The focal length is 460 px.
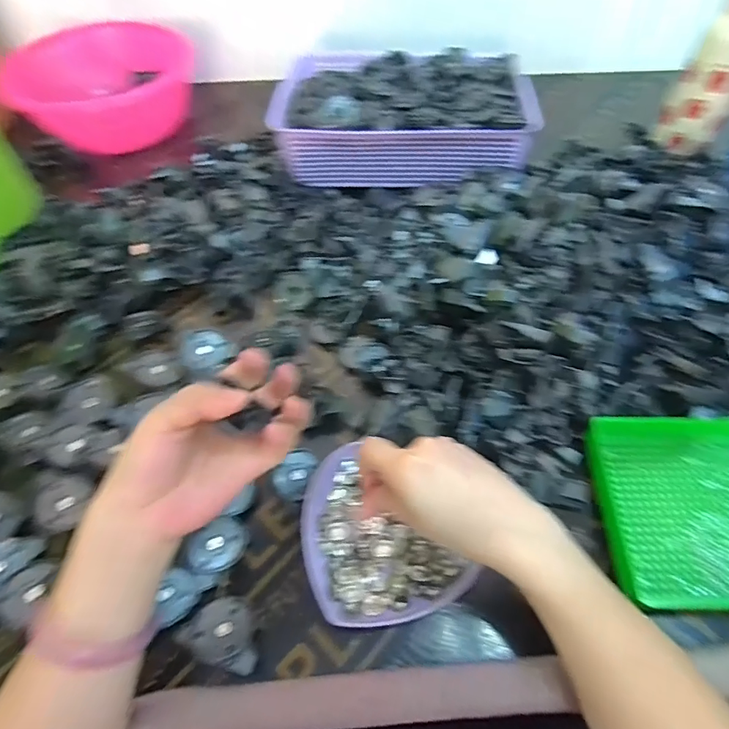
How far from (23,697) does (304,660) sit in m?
0.166

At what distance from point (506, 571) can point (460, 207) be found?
0.382 metres

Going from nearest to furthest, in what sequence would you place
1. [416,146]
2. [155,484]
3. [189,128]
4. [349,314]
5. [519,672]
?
1. [155,484]
2. [519,672]
3. [349,314]
4. [416,146]
5. [189,128]

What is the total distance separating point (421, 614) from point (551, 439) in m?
0.182

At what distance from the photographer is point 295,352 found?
0.505 metres

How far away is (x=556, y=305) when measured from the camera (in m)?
0.435

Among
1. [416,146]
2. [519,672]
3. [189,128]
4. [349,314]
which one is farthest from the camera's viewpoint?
[189,128]

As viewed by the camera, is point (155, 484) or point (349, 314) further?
point (349, 314)

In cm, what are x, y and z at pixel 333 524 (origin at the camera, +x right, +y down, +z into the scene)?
(-2.4, 13.4, 39.1)

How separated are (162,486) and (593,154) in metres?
0.592

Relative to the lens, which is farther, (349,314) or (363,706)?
(349,314)

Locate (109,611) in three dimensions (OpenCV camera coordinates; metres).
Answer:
(-0.150, 0.147, 0.289)

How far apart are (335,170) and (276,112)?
99mm

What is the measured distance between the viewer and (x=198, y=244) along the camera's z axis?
1.806ft

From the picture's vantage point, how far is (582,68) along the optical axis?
2.255ft

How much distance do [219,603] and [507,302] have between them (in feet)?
1.185

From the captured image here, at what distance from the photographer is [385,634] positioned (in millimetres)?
348

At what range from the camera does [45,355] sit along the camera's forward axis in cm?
51.2

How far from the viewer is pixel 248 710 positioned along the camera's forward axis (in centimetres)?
33.8

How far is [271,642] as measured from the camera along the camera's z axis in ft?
1.178

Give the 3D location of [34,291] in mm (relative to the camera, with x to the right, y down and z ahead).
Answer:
(-348, -79, 515)

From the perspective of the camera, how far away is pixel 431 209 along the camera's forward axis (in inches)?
20.75

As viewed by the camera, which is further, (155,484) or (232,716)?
(232,716)
